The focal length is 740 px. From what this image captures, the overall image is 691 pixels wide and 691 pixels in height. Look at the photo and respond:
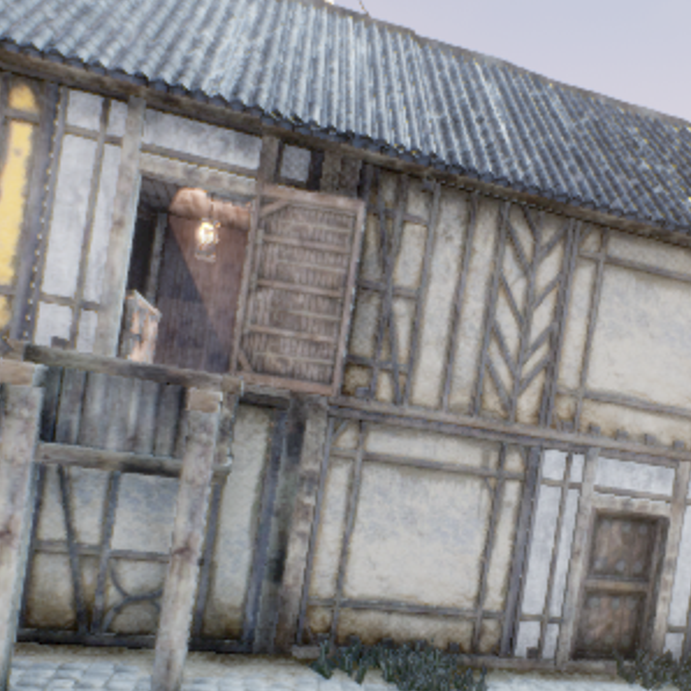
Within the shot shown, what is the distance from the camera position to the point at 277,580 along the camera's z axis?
28.0 ft

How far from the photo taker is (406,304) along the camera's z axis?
906 centimetres

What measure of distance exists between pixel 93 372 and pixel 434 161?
4270 mm

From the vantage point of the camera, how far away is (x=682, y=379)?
9.42 meters

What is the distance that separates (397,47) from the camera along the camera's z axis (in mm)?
11619

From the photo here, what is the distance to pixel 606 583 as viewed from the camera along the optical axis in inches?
358

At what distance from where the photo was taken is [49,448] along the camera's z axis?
262 inches

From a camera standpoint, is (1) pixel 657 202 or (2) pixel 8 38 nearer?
(2) pixel 8 38

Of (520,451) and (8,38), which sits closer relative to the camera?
(8,38)

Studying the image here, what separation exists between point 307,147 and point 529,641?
6.55 m

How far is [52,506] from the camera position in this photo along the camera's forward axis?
27.5 feet

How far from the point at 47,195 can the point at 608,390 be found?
6741 millimetres

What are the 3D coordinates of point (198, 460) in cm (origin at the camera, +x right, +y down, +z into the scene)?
(-123, 104, 676)

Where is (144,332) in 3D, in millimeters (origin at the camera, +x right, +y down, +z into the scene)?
(-3007, -98, 12584)

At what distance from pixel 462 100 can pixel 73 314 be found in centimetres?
572

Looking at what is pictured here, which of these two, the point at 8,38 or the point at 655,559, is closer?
the point at 8,38

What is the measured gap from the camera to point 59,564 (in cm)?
835

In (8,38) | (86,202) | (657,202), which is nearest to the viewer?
(8,38)

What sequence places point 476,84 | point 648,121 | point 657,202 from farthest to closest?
point 648,121 > point 476,84 > point 657,202

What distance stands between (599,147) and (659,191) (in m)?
1.30

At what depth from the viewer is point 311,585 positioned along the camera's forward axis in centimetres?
864

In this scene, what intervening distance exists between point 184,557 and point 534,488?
446cm

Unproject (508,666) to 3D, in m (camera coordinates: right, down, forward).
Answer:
(2.06, 4.08, 8.76)
